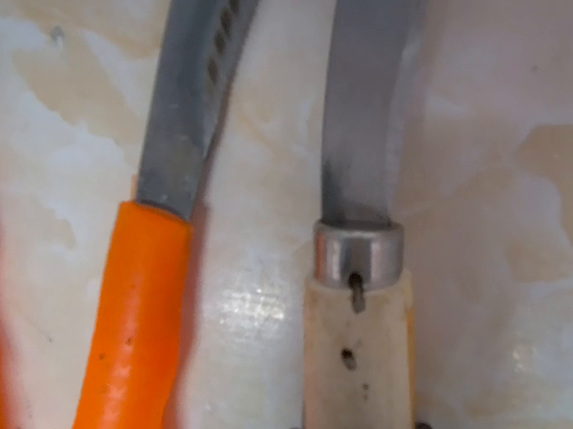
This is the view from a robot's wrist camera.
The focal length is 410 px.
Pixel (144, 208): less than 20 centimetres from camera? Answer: Yes.
